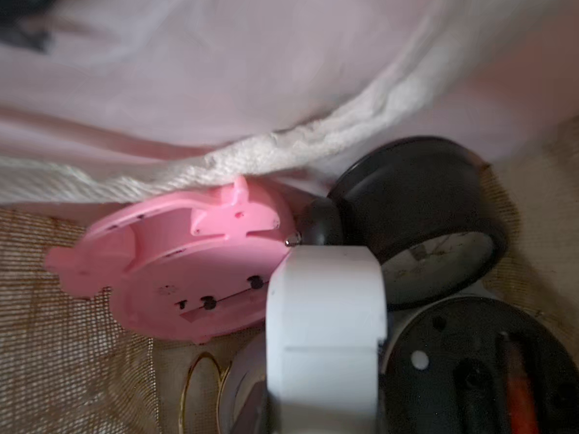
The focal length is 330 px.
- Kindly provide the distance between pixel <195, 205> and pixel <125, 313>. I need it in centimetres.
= 8.3
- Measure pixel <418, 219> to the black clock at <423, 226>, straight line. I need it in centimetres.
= 0.4
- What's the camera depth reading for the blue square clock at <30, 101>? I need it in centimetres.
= blue square clock not visible
